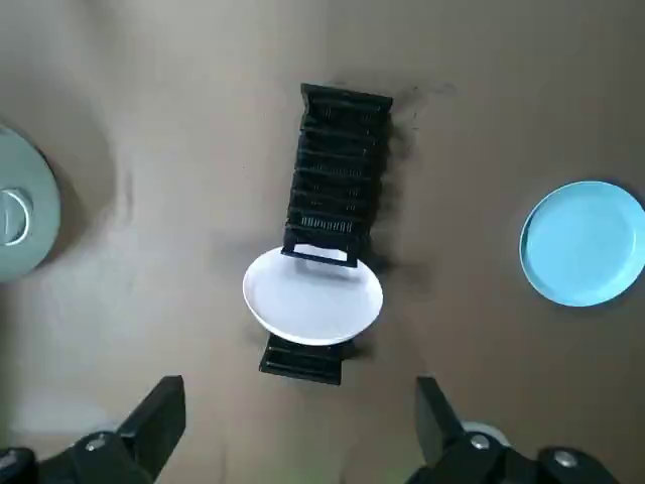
The distance from the camera to the surface at (214, 26) is 55.6 centimetres.
As far as I can tell, the surface at (86, 259) is 61.6 centimetres from the camera.
From the viewpoint of this photo, the surface at (224, 85) is 56.7 centimetres away.
When the surface at (6, 282) and the surface at (613, 65) are compared by camera distance, the farther is the surface at (6, 282).
The camera sees the surface at (44, 194) at a depth of 55.4 centimetres.
The surface at (294, 348) has a depth from the camera of 55.1 centimetres.
The distance separating the surface at (224, 85) and the surface at (86, 259) is roughly 35.0 centimetres.
